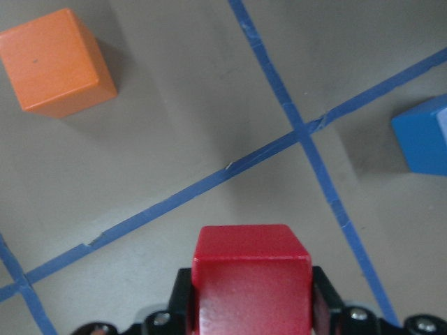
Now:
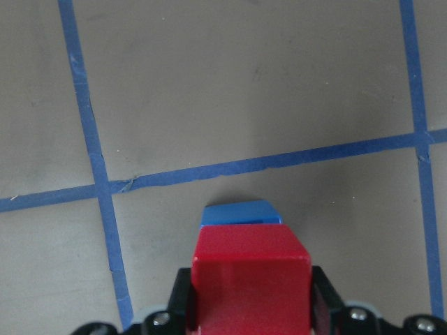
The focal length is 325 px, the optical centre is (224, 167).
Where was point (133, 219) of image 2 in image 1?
[333, 150]
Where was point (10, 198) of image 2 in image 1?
[224, 168]
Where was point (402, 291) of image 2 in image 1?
out of view
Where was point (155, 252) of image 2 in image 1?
[360, 173]
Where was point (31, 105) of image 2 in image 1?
[219, 79]
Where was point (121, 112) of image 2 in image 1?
[297, 60]
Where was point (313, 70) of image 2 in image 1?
out of view
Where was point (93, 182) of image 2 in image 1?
[291, 129]
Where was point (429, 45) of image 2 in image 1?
out of view
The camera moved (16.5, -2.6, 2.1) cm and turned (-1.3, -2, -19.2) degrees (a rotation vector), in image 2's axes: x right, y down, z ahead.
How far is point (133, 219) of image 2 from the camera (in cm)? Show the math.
Same point in image 1: (333, 150)
Lens distortion: small
Corrected for the turn = (333, 150) rotated by (1.3, 2, 19.2) degrees = (346, 182)
Disparity in x = 346 - 133 = 213 px
Pixels from centre = 346 - 224 = 122 px
Depth = (focal length · move right - pixels from centre · move ahead) / disparity = (325 · 16.5 - 122 · 2.1) / 213 = (5362.5 - 256.2) / 213 = 5106.3 / 213 = 24.0 cm
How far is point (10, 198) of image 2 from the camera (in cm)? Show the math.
Same point in image 1: (224, 168)
Lens distortion: small
Corrected for the turn = (224, 168) rotated by (1.3, 2, 19.2) degrees = (236, 163)
Disparity in x = 236 - 10 = 226 px
Pixels from centre = 236 - 224 = 12 px
Depth = (focal length · move right - pixels from centre · move ahead) / disparity = (325 · 16.5 - 12 · 2.1) / 226 = (5362.5 - 25.2) / 226 = 5337.3 / 226 = 23.6 cm
